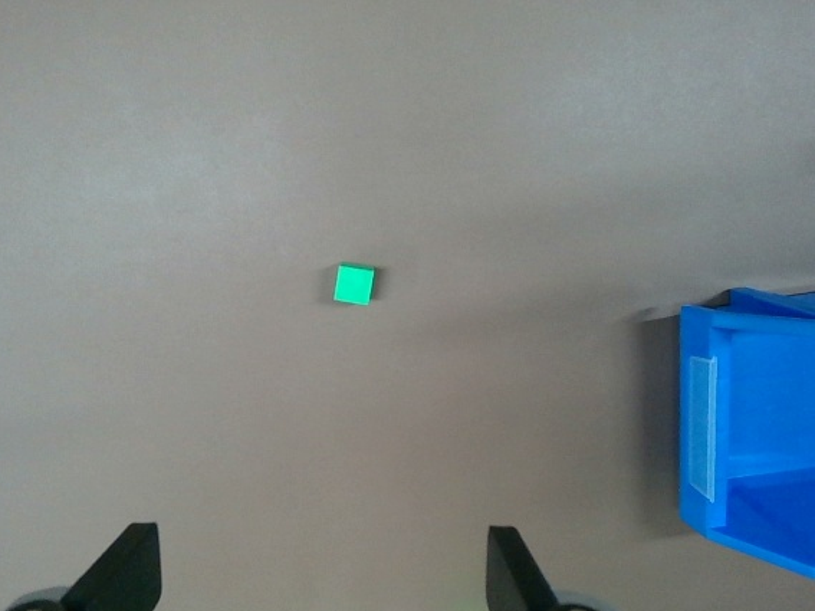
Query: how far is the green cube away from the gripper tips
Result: approx. 0.43 m
